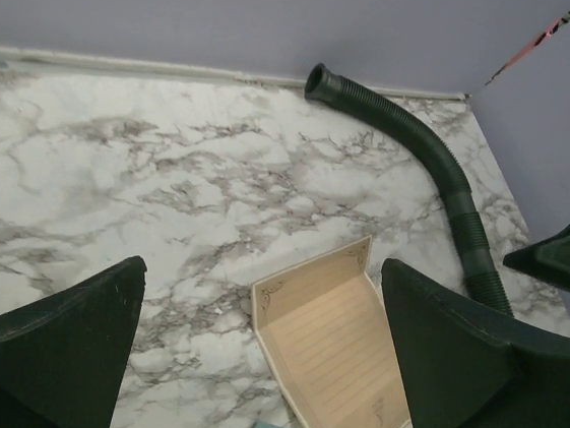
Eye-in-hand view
Measure how far point x=69, y=233 and point x=395, y=409 are from each other. Give it in inches. Reply in plain English.
Just about 16.7 inches.
Work out how far point x=230, y=318 is from the camera's viewpoint. Give it in inches. Reply in plain English.
17.2 inches.
Nearer to camera: point x=395, y=409, or point x=96, y=238? Reply in plain English.
point x=96, y=238
which of point x=326, y=174 and point x=69, y=233 does the camera see from farther away
Reply in plain English.
Farther: point x=326, y=174
Guess how far point x=47, y=89 is from the lens. Give it in inches. Reply in plain English.
Roughly 17.4 inches from the viewpoint.
